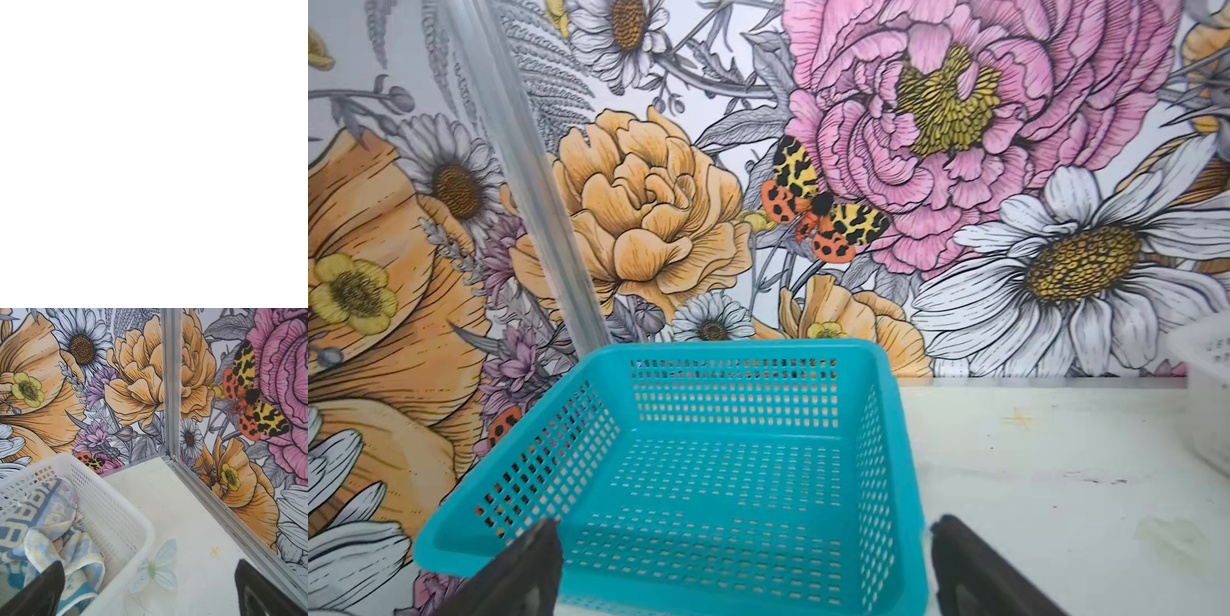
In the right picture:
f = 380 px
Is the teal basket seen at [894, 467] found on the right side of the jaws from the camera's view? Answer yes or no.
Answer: yes
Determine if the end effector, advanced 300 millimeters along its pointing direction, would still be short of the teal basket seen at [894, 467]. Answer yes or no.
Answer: no
